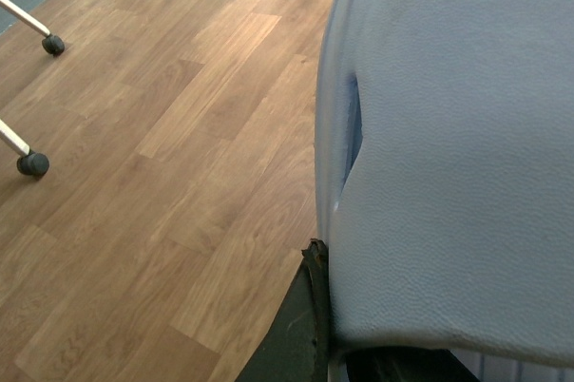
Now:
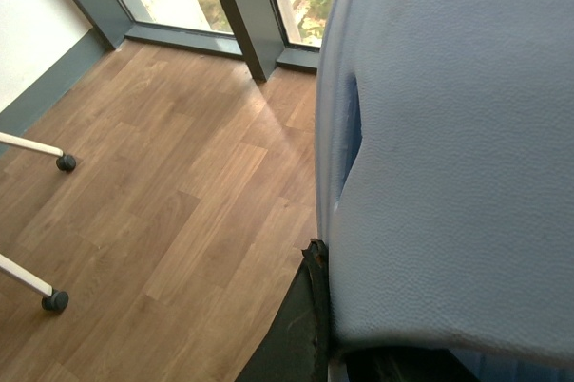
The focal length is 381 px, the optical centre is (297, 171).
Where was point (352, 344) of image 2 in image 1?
on the gripper
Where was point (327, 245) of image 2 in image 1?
on the gripper
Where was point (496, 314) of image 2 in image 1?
on the gripper
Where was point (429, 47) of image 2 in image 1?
on the gripper
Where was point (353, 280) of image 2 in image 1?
on the gripper
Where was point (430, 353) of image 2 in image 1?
on the gripper
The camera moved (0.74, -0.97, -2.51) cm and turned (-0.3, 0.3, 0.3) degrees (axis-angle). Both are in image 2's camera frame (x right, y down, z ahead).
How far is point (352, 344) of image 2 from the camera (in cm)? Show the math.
Match in image 1: it moves with the camera, so can't triangulate
Depth ≈ 6.7 cm
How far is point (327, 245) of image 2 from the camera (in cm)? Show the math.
Match in image 1: it moves with the camera, so can't triangulate
Depth ≈ 8.8 cm
